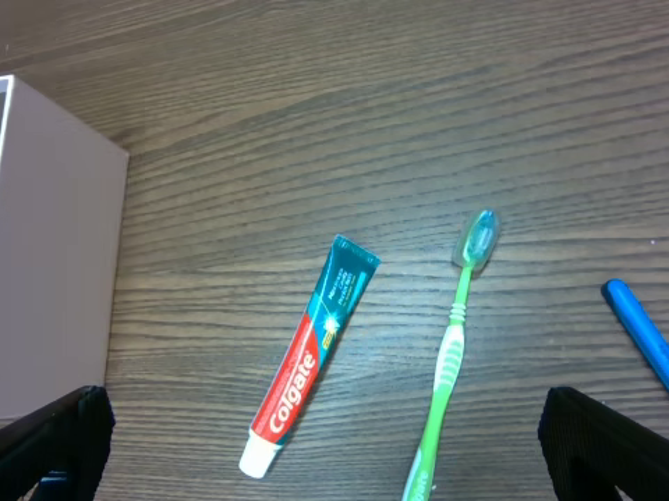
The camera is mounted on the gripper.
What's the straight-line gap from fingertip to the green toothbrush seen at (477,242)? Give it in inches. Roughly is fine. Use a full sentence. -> The distance separating the green toothbrush seen at (477,242) from the fingertips is 7 in.
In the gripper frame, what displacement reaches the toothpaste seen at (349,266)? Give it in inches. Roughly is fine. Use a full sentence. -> Go 1 in to the right, 2 in down and 7 in forward.
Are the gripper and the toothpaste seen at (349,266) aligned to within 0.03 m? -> No.
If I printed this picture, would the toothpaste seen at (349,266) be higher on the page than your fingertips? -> Yes.
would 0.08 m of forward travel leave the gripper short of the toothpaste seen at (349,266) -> Yes.
